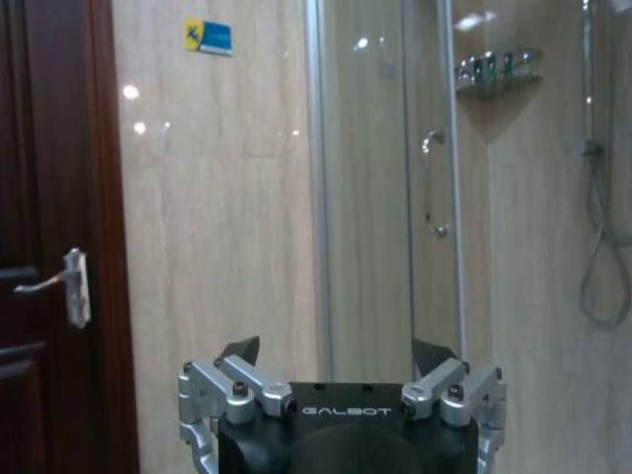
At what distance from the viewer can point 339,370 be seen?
0.947 metres

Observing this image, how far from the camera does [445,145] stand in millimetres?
628

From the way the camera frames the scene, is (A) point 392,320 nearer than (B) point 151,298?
Yes

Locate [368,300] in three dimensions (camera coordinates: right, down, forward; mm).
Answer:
(122, 115, 808)

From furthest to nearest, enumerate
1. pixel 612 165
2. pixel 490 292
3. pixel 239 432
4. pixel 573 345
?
1. pixel 490 292
2. pixel 573 345
3. pixel 612 165
4. pixel 239 432

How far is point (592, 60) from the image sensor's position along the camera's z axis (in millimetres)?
1056

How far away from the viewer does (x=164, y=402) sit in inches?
31.71

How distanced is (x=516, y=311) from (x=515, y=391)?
237 mm

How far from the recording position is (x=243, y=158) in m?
0.900

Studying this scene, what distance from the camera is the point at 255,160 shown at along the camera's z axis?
36.06 inches

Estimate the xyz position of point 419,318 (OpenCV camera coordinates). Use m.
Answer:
(0.206, 0.123, 0.669)

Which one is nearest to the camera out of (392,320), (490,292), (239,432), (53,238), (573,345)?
(239,432)

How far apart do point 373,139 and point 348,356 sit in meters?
0.447

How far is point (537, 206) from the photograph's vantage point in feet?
3.977

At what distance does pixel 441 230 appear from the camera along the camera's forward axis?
629mm

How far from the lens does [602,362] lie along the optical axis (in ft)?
3.437

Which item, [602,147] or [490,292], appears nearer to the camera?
[602,147]

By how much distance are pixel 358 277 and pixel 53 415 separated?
797 millimetres

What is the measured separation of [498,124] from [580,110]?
0.290m

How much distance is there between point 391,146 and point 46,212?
83.3cm

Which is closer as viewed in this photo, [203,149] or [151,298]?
[151,298]

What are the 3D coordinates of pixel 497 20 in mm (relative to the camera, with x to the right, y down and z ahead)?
(737, -684, 1334)

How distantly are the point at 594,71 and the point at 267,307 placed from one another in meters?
1.199
